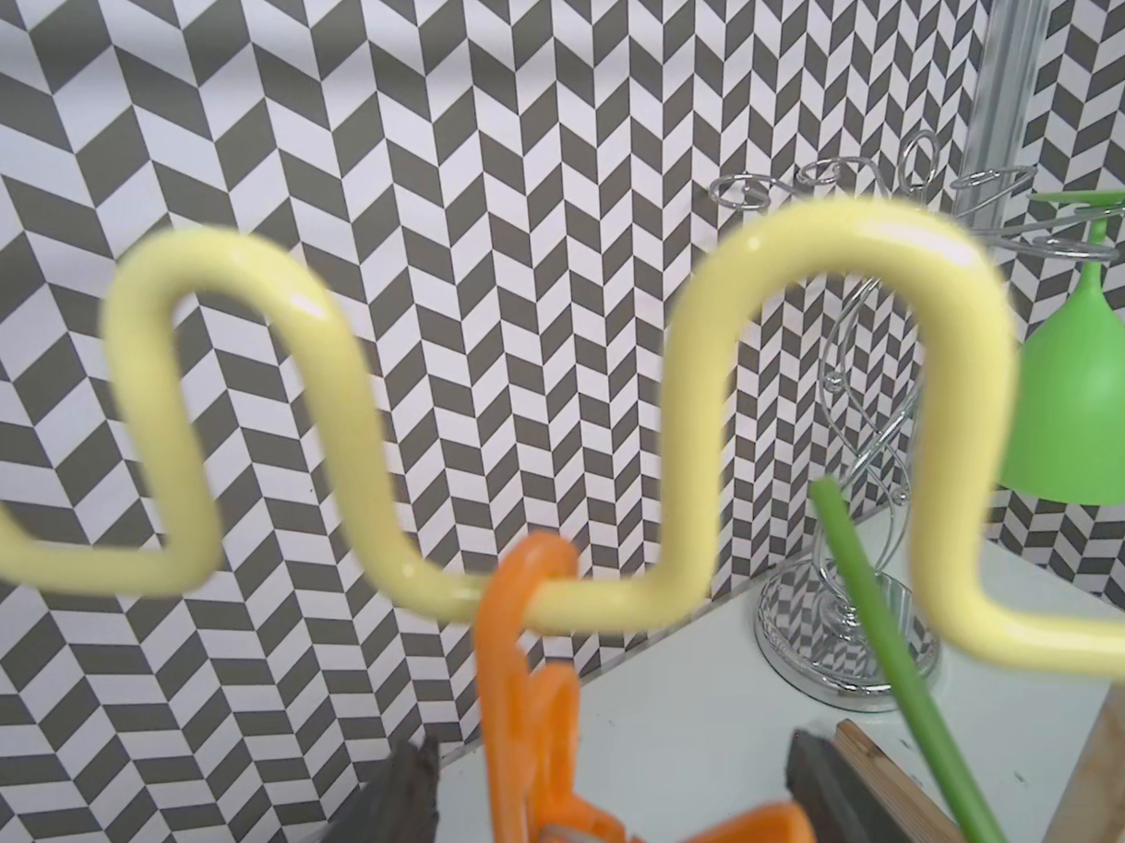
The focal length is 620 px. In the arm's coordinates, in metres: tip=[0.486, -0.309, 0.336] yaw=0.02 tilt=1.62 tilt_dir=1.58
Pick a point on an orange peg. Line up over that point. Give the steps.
Orange peg: at (544, 758)
Going straight down, the gripper lands at: (579, 752)
Gap right in the image ≈ -0.003 m
Gap up in the image ≈ -0.012 m
Image right, in the arm's axes = (cos(yaw), sin(yaw)) = (cos(0.02), sin(0.02)) = (1.000, 0.020)
Image up, in the arm's axes = (-sin(yaw), cos(yaw)) = (-0.020, 1.000)
Move = gap right · image right + gap up · image up = -0.003 · (1.000, 0.020) + (-0.012) · (-0.020, 1.000) = (-0.003, -0.012) m
New position = tip + move = (0.486, -0.309) + (-0.003, -0.012) = (0.483, -0.321) m
Distance to move = √((-0.003)² + (-0.012)²) = 0.012 m
Already lined up (within 0.02 m)? 0.012 < 0.02, so yes
